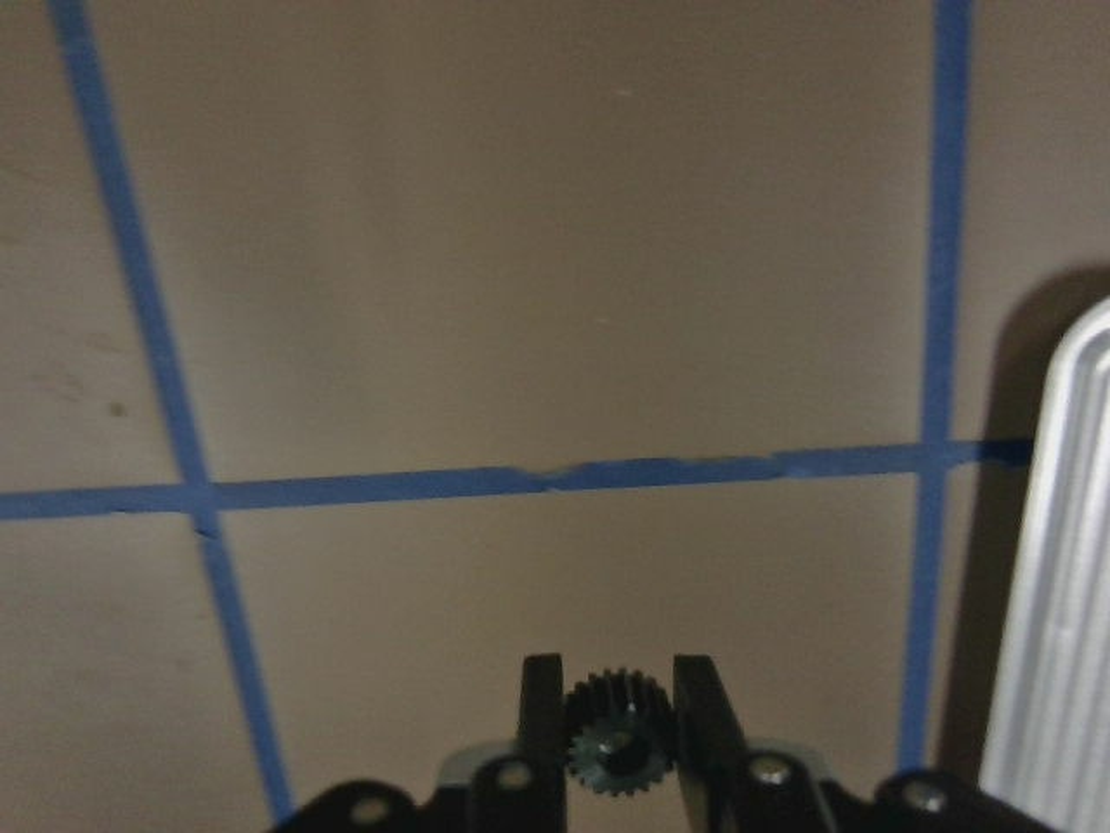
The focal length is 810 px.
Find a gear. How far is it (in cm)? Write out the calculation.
Position in the image: (618, 712)
Edge pixels: (617, 671), (624, 794)
Size in pixels = sqrt((624 - 617)^2 + (794 - 671)^2) = 123 px
Actual size: about 2.1 cm
Distance from the camera = focal length * actual size / size in pixels = 810 * 2.1 / 123 = 13.8 cm
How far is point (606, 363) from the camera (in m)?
0.250
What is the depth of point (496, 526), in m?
0.270
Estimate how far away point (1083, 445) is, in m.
0.255
